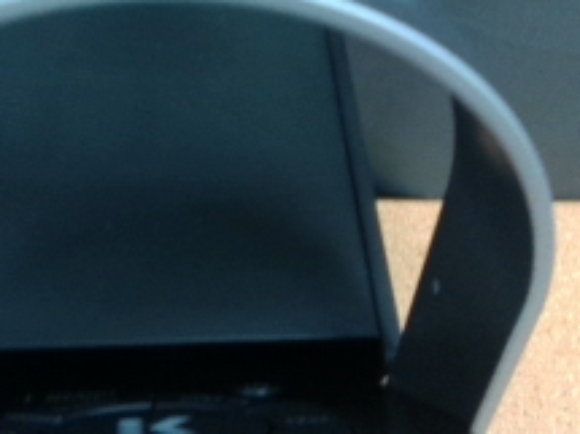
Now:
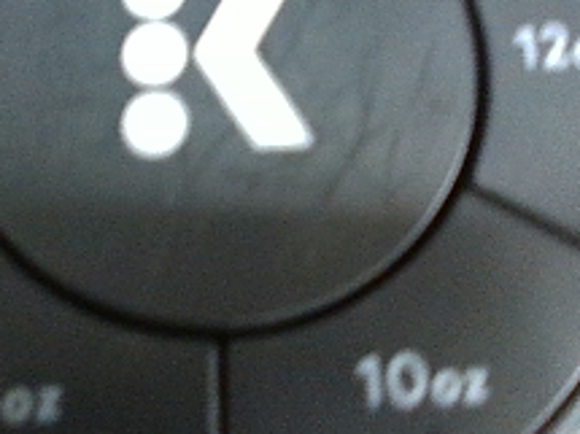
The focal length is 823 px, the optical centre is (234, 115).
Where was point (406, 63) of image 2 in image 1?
out of view
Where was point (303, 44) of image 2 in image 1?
out of view
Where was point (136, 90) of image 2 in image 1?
out of view
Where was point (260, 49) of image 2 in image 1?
out of view
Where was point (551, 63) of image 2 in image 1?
out of view
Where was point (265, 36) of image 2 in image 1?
out of view
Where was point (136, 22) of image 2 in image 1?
out of view
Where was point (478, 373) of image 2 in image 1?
out of view
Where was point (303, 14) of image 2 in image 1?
out of view
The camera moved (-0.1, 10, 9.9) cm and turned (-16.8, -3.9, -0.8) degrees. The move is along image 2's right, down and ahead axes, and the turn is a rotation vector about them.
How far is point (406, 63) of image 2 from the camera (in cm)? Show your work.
In image 1: out of view, so can't triangulate
Estimated depth ≈ 6.1 cm
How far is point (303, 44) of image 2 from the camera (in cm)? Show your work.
In image 1: out of view, so can't triangulate
Estimated depth ≈ 6.1 cm
